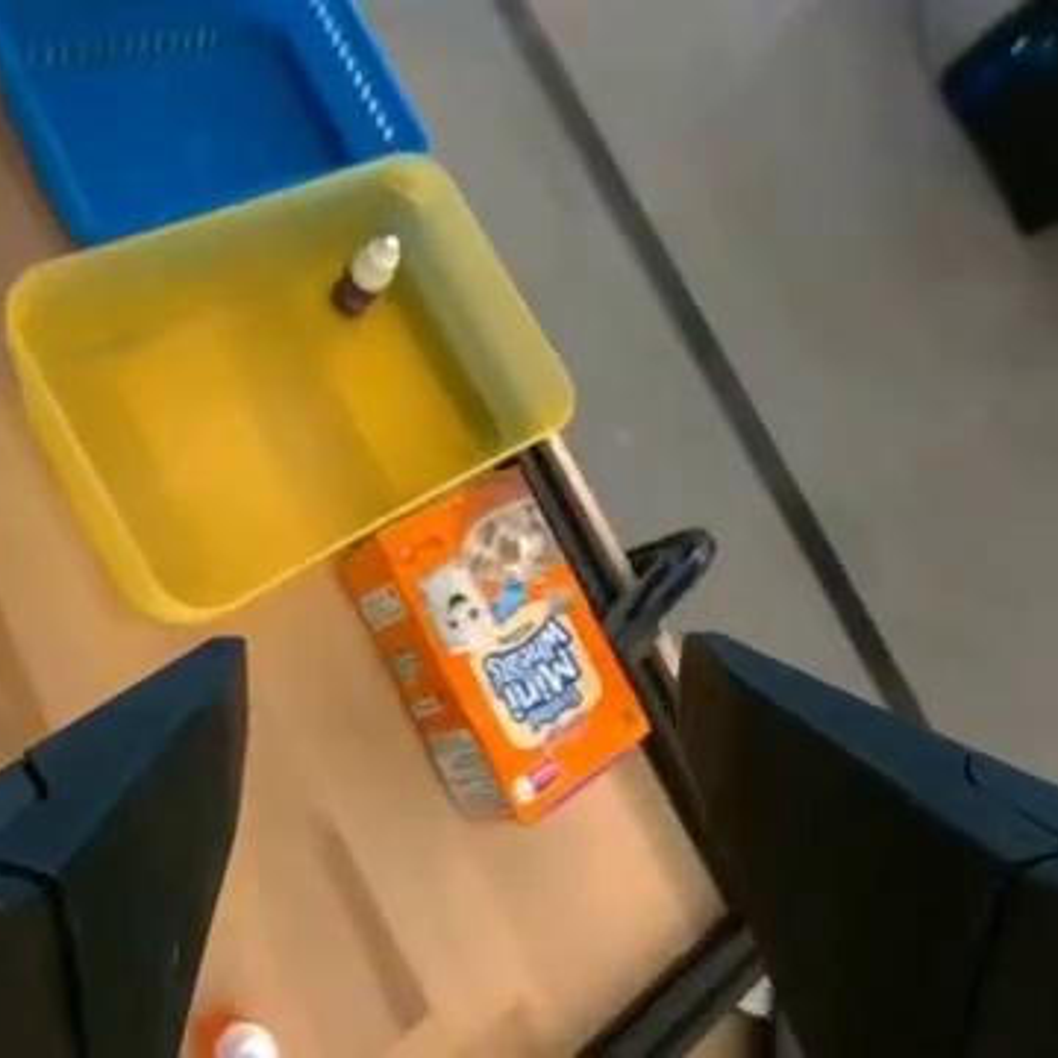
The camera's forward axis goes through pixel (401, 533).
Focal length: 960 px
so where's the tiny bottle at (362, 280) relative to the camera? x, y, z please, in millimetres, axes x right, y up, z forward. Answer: (-13, 102, 398)
